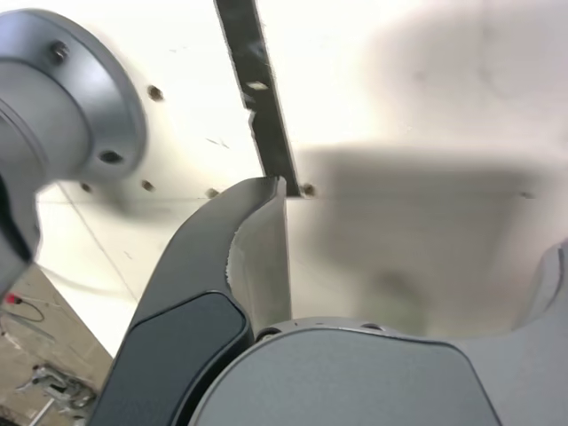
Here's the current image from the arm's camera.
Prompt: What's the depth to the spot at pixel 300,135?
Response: About 18.7 centimetres

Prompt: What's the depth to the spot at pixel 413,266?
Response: About 21.8 centimetres

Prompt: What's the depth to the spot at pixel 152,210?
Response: About 25.6 centimetres

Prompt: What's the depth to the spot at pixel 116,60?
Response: About 19.0 centimetres

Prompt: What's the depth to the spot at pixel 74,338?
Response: About 235.4 centimetres

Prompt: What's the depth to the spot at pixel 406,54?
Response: About 15.0 centimetres

